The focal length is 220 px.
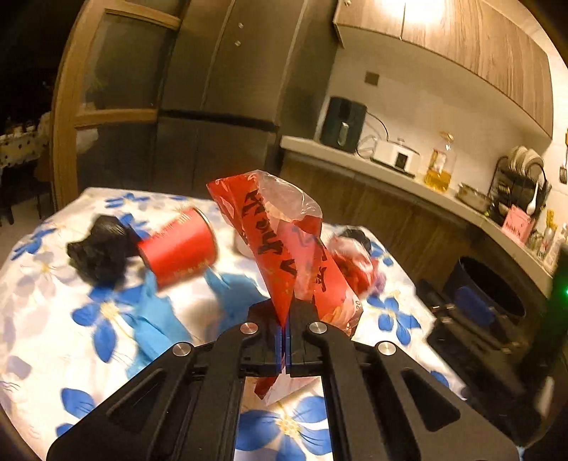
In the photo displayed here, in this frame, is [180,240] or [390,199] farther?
[390,199]

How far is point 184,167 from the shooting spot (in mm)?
984

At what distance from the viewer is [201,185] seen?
3.227 ft

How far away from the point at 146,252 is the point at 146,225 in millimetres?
152

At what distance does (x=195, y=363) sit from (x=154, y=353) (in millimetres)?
91

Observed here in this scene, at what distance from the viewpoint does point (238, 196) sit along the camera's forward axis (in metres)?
0.104

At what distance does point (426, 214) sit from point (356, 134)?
58.9 cm

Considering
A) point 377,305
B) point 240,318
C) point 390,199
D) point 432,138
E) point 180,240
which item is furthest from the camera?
point 432,138

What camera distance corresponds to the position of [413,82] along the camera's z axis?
0.981 metres

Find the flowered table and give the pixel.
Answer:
[53, 319]

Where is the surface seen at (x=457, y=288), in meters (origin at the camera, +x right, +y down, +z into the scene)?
(0.338, 0.109, 0.313)

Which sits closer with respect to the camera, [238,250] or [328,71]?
[238,250]

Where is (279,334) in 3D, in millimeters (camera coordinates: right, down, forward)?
(-1, 42, 83)

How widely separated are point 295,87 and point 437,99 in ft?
3.245

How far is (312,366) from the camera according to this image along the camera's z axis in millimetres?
67

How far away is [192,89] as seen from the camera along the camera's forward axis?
81.5 centimetres

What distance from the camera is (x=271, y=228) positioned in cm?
9.6

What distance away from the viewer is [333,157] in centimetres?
84.3

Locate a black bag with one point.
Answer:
[99, 248]
